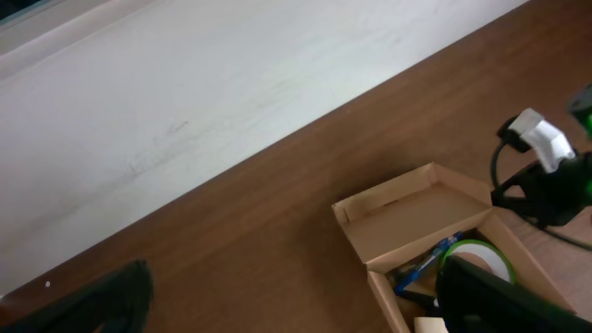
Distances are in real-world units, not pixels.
The Euclidean distance from the spot at pixel (356,53) to the spot at pixel (511,181) measures 13.5 inches.
For the spot at pixel (212,34) versus the spot at pixel (478,117), the deeper object is the spot at pixel (478,117).
When the spot at pixel (498,61) and the spot at pixel (37,220) are compared by distance to the camera, the closer is the spot at pixel (37,220).
Seen from the camera, the spot at pixel (356,53) lies at a depth of 22.6 inches.
